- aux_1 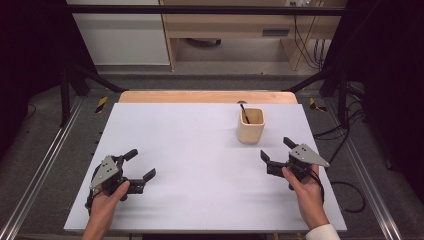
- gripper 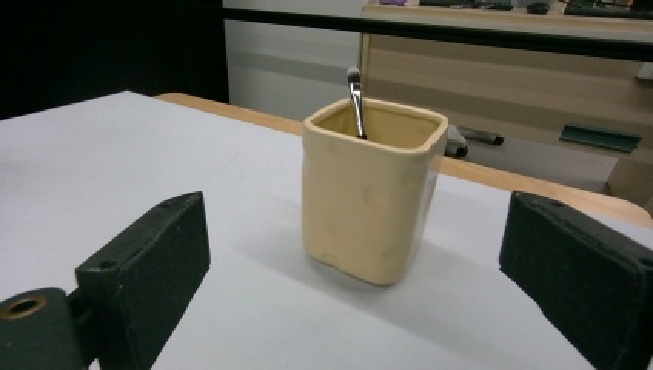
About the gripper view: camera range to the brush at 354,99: 9.9 in
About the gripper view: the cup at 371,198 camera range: 7.8 in
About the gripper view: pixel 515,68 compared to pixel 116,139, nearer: pixel 116,139
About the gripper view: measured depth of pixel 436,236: 11.4 in
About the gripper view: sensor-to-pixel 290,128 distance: 21.5 in
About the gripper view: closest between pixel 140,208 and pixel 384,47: pixel 140,208
